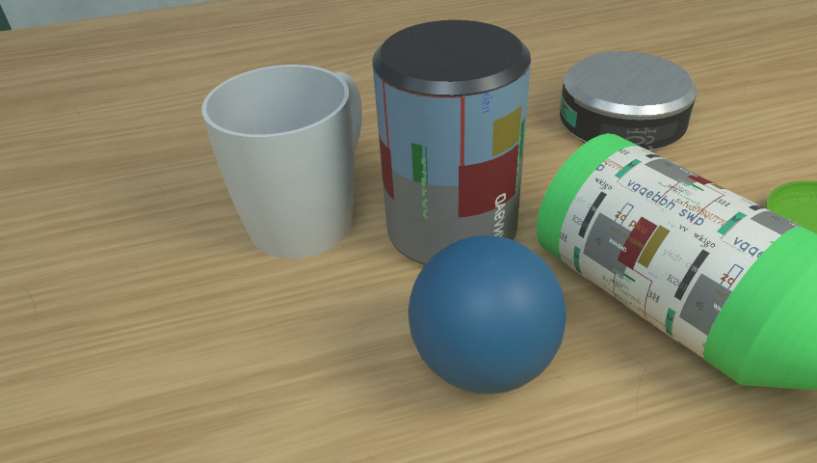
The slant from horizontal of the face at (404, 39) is 0 degrees.
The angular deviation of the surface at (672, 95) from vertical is 88 degrees.
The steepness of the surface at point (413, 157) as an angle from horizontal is 90 degrees.
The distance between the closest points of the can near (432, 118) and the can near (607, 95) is 0.08 m.
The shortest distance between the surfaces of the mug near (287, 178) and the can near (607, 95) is 0.14 m.
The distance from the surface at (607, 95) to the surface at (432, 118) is 0.18 m.
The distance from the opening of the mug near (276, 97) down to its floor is 0.08 m.
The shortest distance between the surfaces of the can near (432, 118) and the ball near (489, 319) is 0.03 m.
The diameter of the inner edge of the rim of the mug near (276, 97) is 0.07 m.
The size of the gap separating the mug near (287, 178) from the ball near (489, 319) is 0.08 m.
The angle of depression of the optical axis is 40 degrees.
